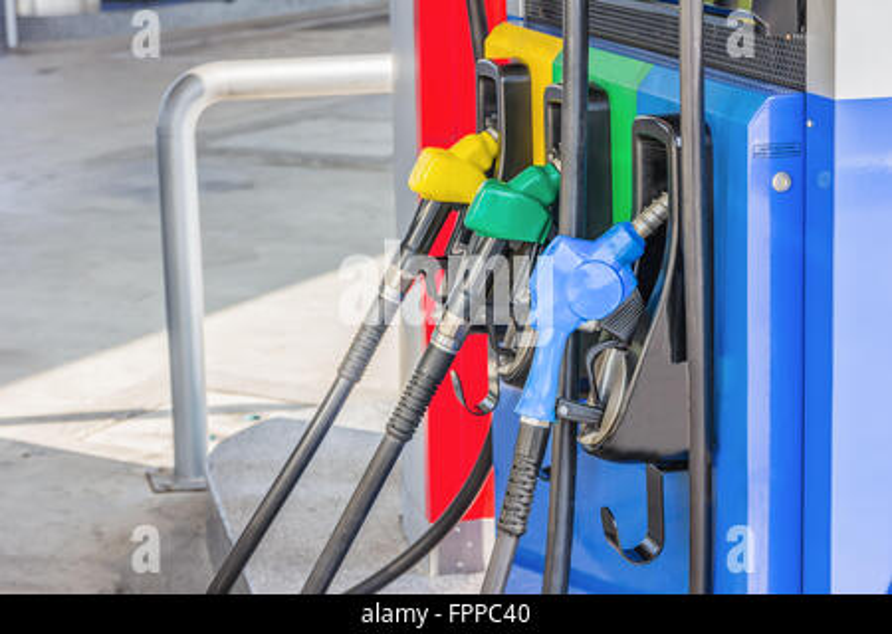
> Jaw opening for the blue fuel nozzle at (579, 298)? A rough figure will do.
I'd put it at 0.1 meters.
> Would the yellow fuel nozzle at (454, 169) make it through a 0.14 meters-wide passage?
Yes.
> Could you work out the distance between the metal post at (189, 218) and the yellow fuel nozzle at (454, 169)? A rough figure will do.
Looks like 1.9 meters.
